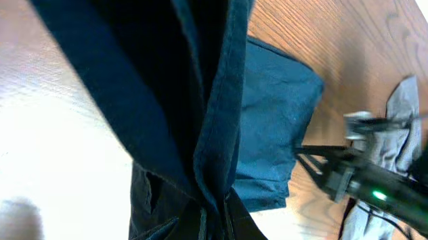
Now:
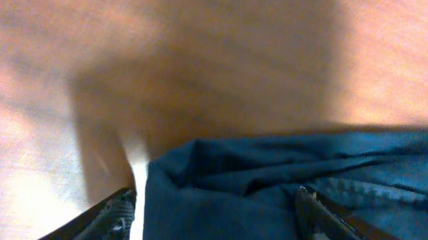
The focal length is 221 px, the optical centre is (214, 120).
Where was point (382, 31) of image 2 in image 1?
[268, 21]
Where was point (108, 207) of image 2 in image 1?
on the gripper
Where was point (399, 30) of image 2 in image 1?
[273, 22]
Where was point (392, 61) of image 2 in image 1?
[270, 31]
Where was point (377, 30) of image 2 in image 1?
[267, 20]
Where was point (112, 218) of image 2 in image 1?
on the gripper
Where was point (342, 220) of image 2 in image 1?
on the gripper
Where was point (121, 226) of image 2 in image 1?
on the gripper
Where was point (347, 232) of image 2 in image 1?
on the gripper
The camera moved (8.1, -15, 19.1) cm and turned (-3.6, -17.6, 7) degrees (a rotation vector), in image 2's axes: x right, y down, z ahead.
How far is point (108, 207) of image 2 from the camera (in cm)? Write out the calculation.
In image 1: it moves with the camera, so can't triangulate
Depth ~ 7.6 cm
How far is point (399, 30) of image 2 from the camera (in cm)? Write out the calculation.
In image 1: (273, 22)
Lens distortion: small
Without the rotation = (273, 22) rotated by (3.6, 17.6, -7) degrees = (342, -23)
Shift in x = 342 - 399 = -57 px
Pixels from centre = 342 - 214 = 128 px
Depth = (focal length * move right - pixels from centre * move ahead) / shift = (221 * 8.1 - 128 * 19.1) / (-57) = (1790.1 - 2444.8) / (-57) = -654.7 / (-57) = 11.5 cm
